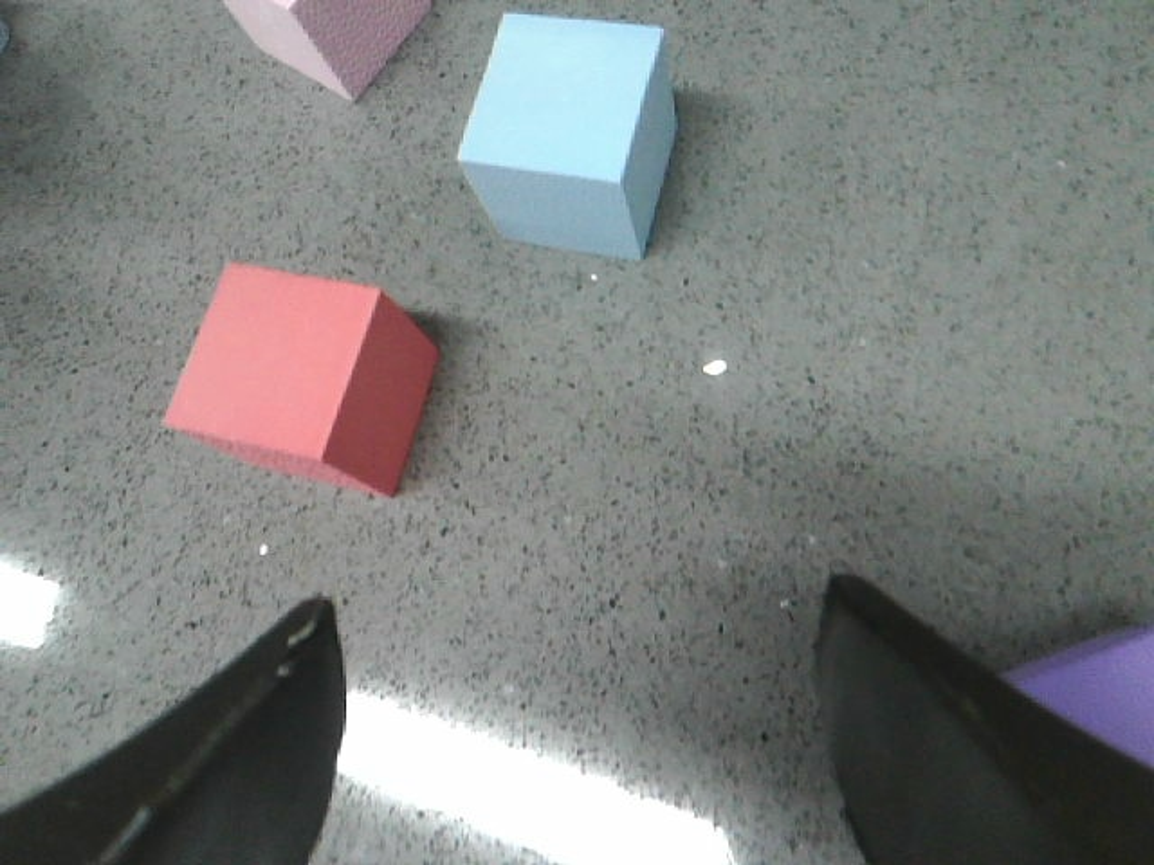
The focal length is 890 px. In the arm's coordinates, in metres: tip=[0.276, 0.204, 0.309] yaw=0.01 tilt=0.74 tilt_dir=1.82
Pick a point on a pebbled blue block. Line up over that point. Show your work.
Pebbled blue block: at (572, 132)
Where the gripper would land: (722, 709)
Gap right in the picture ≈ -0.028 m
Gap up in the picture ≈ 0.181 m
Picture right, in the arm's axes = (cos(yaw), sin(yaw)) = (cos(0.01), sin(0.01)) = (1.000, 0.010)
Picture up, in the arm's axes = (-sin(yaw), cos(yaw)) = (-0.010, 1.000)
Move = gap right × picture right + gap up × picture up = -0.028 × (1.000, 0.010) + 0.181 × (-0.010, 1.000) = (-0.030, 0.181) m
Target = tip + move = (0.276, 0.204) + (-0.030, 0.181) = (0.246, 0.385) m
Length of the move = √((-0.030)² + 0.181²) = 0.183 m
Lined up to begin with (within 0.02 m)? 0.183 ≥ 0.02, so no
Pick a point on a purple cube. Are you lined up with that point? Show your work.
Purple cube: at (1091, 692)
Where the gripper would land: (722, 709)
Gap right in the picture ≈ 0.096 m
Gap up in the picture ≈ -0.001 m
Picture right, in the arm's axes = (cos(yaw), sin(yaw)) = (cos(0.01), sin(0.01)) = (1.000, 0.010)
Picture up, in the arm's axes = (-sin(yaw), cos(yaw)) = (-0.010, 1.000)
Move = gap right × picture right + gap up × picture up = 0.096 × (1.000, 0.010) + (-0.001) × (-0.010, 1.000) = (0.096, 0.000) m
Target = tip + move = (0.276, 0.204) + (0.096, 0.000) = (0.372, 0.204) m
Length of the move = √(0.096² + 0.000²) = 0.096 m
Lined up (within 0.02 m)? 0.096 ≥ 0.02, so no
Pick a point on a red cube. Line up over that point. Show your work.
Red cube: at (303, 377)
Where the gripper would land: (722, 709)
Gap right in the picture ≈ -0.121 m
Gap up in the picture ≈ 0.104 m
Picture right, in the arm's axes = (cos(yaw), sin(yaw)) = (cos(0.01), sin(0.01)) = (1.000, 0.010)
Picture up, in the arm's axes = (-sin(yaw), cos(yaw)) = (-0.010, 1.000)
Move = gap right × picture right + gap up × picture up = -0.121 × (1.000, 0.010) + 0.104 × (-0.010, 1.000) = (-0.122, 0.103) m
Target = tip + move = (0.276, 0.204) + (-0.122, 0.103) = (0.154, 0.307) m
Length of the move = √((-0.122)² + 0.103²) = 0.160 m
Lined up to begin with (within 0.02 m)? 0.160 ≥ 0.02, so no
